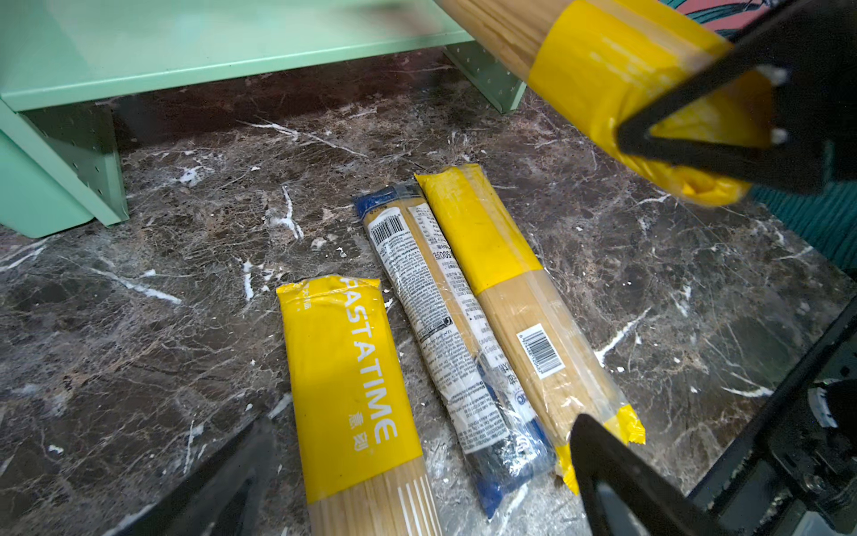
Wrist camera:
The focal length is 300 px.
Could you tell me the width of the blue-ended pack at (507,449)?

6.1 cm

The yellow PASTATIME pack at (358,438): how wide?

8.0 cm

